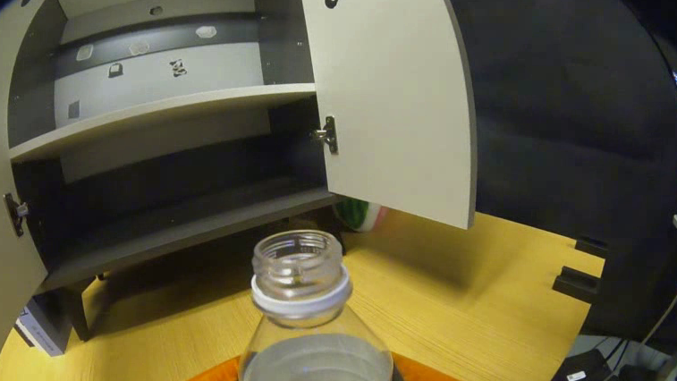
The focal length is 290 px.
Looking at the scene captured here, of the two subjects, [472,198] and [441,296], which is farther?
[441,296]

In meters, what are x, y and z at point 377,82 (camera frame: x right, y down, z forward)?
(0.047, -0.143, 0.309)

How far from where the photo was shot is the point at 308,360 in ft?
0.279

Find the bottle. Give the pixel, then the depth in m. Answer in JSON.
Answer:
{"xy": [317, 374], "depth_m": 0.083}

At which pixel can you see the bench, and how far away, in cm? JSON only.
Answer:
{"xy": [496, 329], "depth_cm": 25.3}

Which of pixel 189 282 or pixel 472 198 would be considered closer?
pixel 472 198

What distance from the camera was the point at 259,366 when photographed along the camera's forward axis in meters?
0.086

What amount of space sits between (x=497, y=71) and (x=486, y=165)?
0.444 metres

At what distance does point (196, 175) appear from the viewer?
536 mm

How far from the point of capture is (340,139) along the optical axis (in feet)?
1.294

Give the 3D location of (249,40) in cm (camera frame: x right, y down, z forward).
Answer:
(-20.0, -42.7, 58.8)

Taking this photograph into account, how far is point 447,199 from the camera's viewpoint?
10.54 inches

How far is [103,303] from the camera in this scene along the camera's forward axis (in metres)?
0.340

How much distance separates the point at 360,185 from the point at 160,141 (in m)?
0.406

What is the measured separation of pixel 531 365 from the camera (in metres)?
0.188

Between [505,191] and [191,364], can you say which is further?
[505,191]

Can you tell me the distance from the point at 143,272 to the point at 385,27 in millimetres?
615

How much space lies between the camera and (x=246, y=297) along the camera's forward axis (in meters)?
0.371

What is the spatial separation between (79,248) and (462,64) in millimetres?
568
